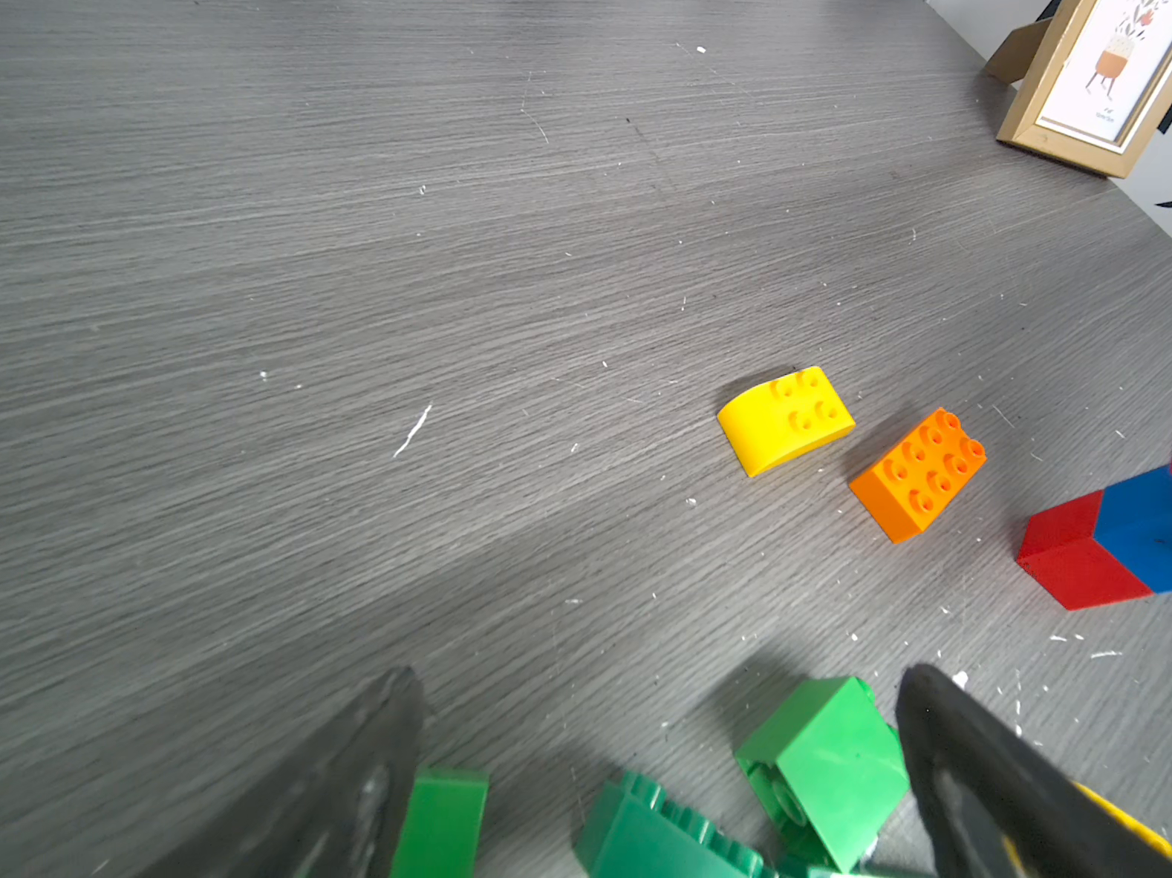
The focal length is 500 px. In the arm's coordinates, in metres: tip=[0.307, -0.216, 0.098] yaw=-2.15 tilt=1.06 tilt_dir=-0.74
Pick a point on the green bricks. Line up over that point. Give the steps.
Green bricks: pixel (826, 757)
Spot straight below the gripper: (581, 722)
Gap right in the picture ≈ 0.069 m
Gap up in the picture ≈ -0.009 m
Picture right, in the arm's axes = (cos(yaw), sin(yaw)) = (cos(-2.15), sin(-2.15)) = (-0.547, -0.837)
Picture up, in the arm's axes = (-sin(yaw), cos(yaw)) = (0.837, -0.547)
Move = gap right * picture right + gap up * picture up = 0.069 * (-0.547, -0.837) + (-0.009) * (0.837, -0.547) = (-0.045, -0.053) m
Goal = tip + move = (0.307, -0.216) + (-0.045, -0.053) = (0.262, -0.269) m
Length of the move = sqrt((-0.045)^2 + (-0.053)^2) = 0.070 m
Lined up to begin with (within 0.02 m)? 0.070 >= 0.02, so no
